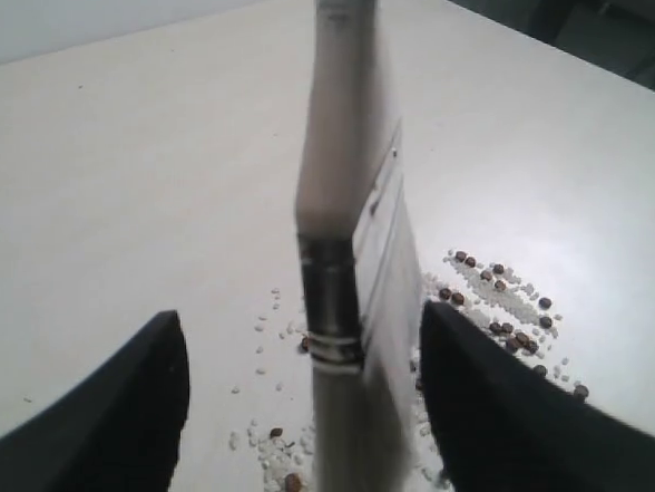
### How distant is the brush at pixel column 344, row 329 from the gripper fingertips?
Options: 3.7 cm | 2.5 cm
2.5 cm

